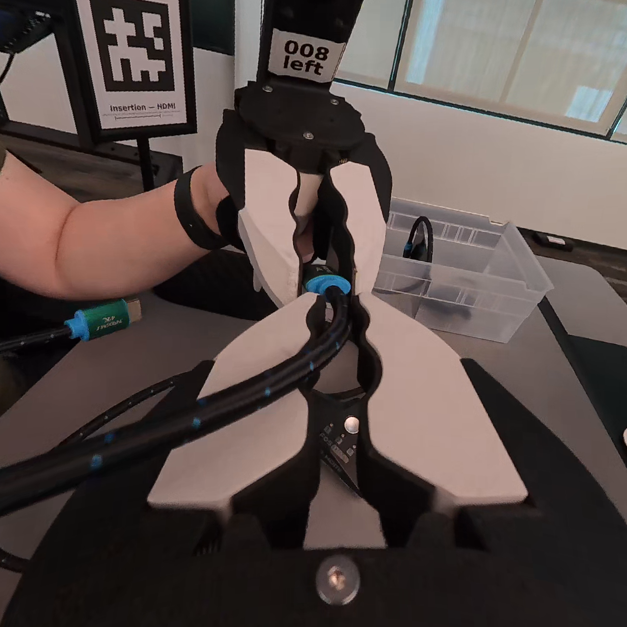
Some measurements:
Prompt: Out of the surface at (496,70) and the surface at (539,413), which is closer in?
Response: surface at (539,413)

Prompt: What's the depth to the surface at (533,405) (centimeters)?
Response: 40.6

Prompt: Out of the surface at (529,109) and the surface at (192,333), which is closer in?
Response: surface at (192,333)

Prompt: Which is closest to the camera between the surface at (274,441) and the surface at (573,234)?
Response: surface at (274,441)

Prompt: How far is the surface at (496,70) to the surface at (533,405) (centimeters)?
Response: 277.8

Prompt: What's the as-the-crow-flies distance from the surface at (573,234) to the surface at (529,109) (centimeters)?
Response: 101.4

